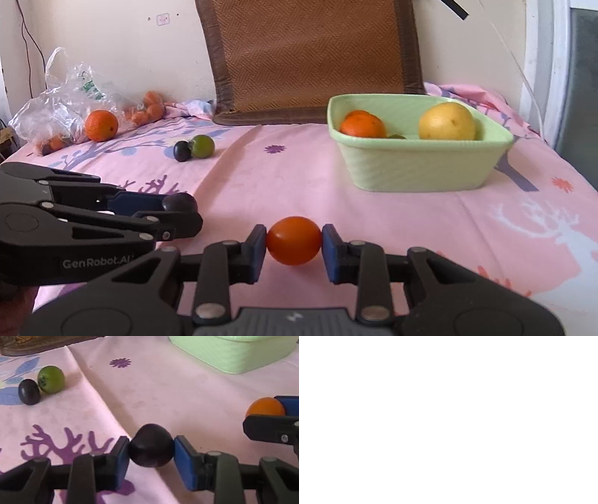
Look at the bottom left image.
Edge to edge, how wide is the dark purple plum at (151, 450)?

~0.026 m.

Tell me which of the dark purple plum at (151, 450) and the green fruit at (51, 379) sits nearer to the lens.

The dark purple plum.

